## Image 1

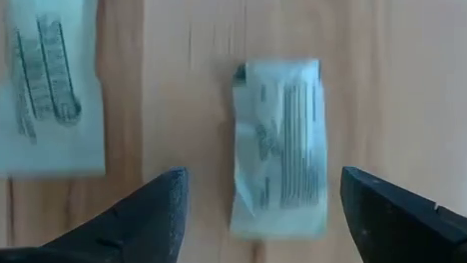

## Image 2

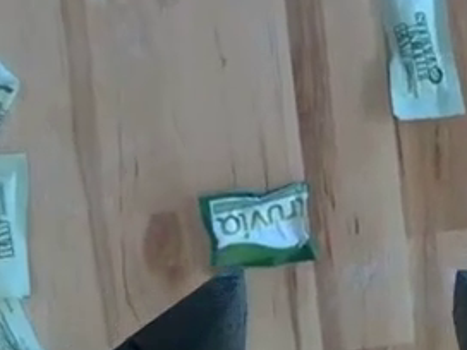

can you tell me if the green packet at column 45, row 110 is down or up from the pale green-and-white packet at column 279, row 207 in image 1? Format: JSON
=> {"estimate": "up"}
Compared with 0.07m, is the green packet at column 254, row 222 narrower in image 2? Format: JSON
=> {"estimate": true}
